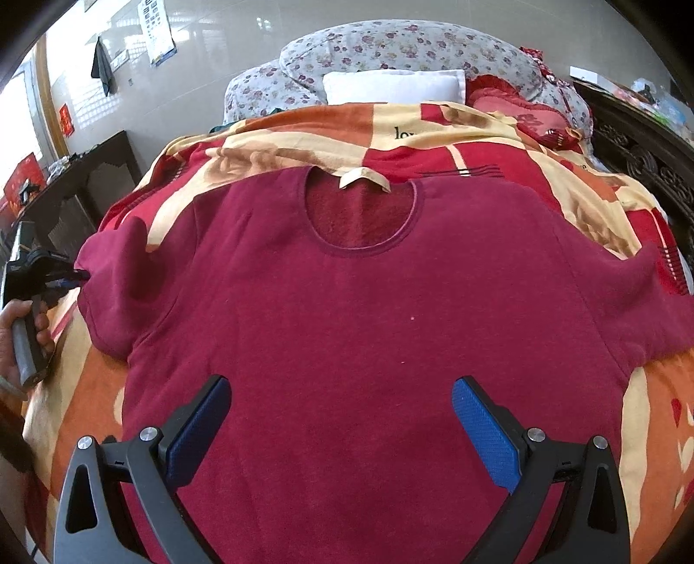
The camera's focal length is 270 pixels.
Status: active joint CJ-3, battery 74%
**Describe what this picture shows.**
A dark red long-sleeved top lies on a bed with a colourful patterned cover, while a hand at the left holds a gripper tool near one sleeve and more gripper jaws show at the bottom.

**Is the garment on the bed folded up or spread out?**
Mostly spread out

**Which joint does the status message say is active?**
CJ-3

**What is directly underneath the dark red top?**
The dark red top is on a patterned bed cover in orange, red and cream.

**For this image, is the camera closer to the white pillow near [390, 87] or not, when compared with the cream neck label near [363, 173]?**
no

